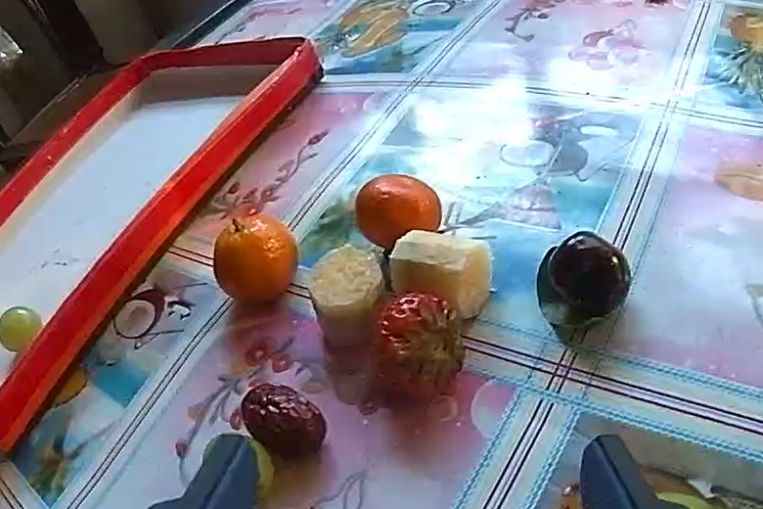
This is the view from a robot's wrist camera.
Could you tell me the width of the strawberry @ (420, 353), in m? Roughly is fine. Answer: 0.03
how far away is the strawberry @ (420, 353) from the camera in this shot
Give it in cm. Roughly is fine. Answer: 18
